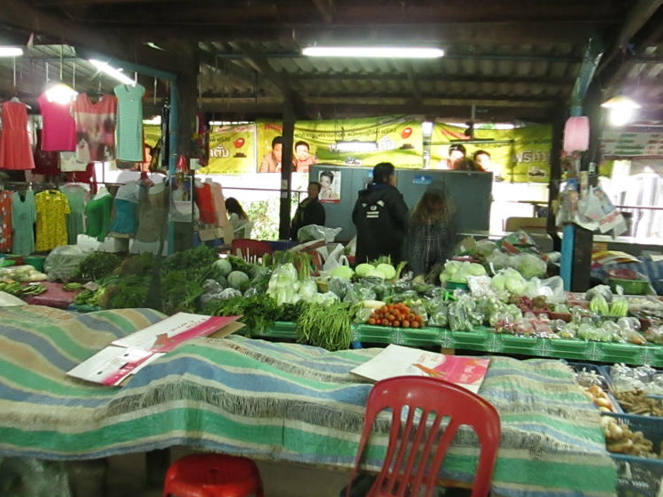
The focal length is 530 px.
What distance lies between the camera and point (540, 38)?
520 cm

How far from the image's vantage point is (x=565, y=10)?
15.7 feet

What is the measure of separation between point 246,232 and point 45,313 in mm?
6235

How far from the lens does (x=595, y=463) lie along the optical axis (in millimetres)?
1873

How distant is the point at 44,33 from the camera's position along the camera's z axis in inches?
204

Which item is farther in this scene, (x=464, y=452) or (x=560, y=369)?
(x=560, y=369)

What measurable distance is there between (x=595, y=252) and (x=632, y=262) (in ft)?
1.85

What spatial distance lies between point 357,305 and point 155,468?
182 cm

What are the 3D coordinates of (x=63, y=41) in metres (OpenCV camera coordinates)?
(-2.80, -2.16, 5.38)

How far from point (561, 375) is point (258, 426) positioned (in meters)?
1.45

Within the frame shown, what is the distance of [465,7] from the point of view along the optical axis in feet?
15.7

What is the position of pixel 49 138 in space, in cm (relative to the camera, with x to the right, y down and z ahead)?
(-343, -134, 627)

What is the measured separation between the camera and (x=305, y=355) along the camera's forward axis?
2742 millimetres

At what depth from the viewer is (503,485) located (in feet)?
6.33

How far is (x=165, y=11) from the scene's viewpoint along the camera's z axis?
17.9ft

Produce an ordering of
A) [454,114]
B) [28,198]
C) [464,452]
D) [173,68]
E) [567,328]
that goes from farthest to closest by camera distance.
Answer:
[454,114], [28,198], [173,68], [567,328], [464,452]

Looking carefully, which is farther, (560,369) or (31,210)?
(31,210)

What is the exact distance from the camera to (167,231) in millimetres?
6792

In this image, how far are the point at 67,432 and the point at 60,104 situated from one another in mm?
5301

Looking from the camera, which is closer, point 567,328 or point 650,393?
point 650,393

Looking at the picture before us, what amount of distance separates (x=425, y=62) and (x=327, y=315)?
536cm

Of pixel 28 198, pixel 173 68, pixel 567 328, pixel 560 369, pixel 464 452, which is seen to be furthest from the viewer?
pixel 28 198

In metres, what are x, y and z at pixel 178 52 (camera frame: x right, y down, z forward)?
(-1.98, -2.54, 6.73)
